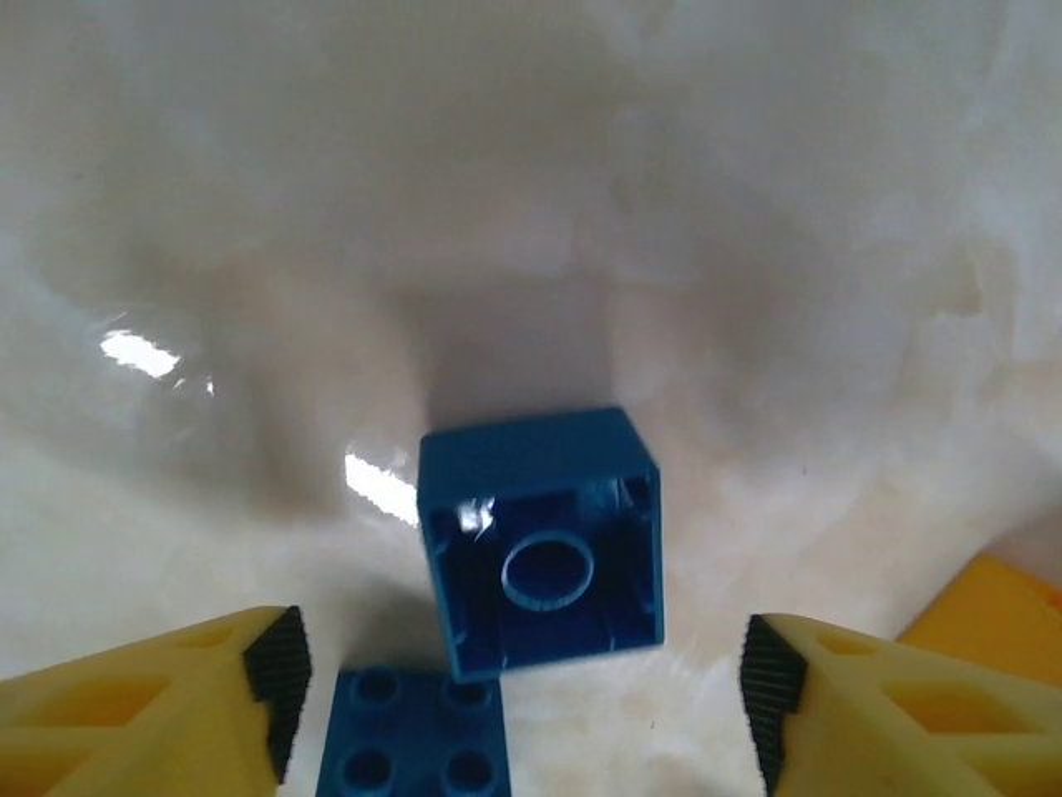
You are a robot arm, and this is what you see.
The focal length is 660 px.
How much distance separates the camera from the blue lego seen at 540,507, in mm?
about 93 mm
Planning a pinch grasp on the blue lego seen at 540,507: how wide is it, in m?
about 0.032 m
